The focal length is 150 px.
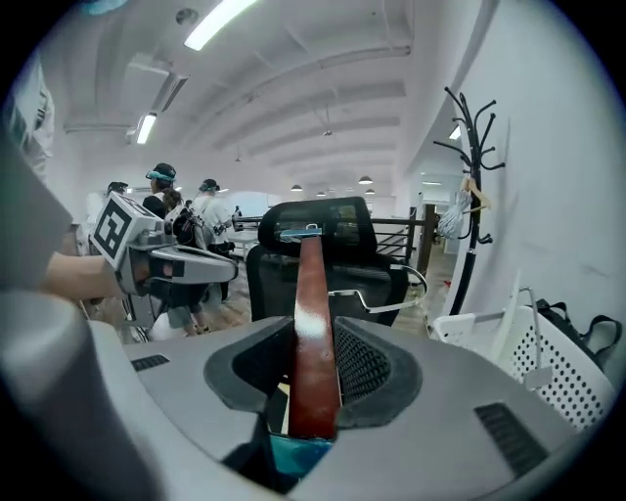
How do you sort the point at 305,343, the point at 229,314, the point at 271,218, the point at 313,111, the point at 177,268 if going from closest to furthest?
1. the point at 305,343
2. the point at 177,268
3. the point at 271,218
4. the point at 229,314
5. the point at 313,111

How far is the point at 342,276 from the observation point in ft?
1.318

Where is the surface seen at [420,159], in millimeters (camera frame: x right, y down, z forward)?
(1971, -1588, 2173)

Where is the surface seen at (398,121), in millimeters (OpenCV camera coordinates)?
(2169, -3164, 2817)

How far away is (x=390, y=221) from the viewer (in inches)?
81.26

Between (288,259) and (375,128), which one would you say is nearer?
(288,259)

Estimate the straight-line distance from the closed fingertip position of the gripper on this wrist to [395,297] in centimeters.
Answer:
32.8

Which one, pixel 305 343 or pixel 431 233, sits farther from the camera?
pixel 431 233

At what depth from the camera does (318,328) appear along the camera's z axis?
0.111 metres

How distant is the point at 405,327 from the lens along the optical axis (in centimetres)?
130.5

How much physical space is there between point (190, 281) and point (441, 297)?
1751 mm

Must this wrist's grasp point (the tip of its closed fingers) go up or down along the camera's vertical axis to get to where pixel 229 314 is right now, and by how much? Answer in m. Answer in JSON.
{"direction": "down", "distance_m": 0.773}

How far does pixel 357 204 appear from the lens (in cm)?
35.3

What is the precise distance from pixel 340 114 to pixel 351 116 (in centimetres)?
28.1

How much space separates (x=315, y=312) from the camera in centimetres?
12.1

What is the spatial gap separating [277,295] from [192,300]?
329mm

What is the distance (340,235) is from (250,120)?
170.54 inches

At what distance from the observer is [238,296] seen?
76.53 inches

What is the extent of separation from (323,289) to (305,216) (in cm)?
31.5

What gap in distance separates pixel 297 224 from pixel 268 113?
13.022ft

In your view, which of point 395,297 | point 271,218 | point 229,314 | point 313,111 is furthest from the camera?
point 313,111

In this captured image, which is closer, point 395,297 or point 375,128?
point 395,297

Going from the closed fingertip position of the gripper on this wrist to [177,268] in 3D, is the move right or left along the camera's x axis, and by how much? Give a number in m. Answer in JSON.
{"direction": "left", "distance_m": 0.148}

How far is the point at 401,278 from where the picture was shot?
1.094 feet

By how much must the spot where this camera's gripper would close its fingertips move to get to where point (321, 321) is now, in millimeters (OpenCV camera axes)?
(13, 10, 8)

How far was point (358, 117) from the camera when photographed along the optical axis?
2.925 m

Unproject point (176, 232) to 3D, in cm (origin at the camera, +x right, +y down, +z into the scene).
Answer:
(-104.8, -10.2, 89.5)
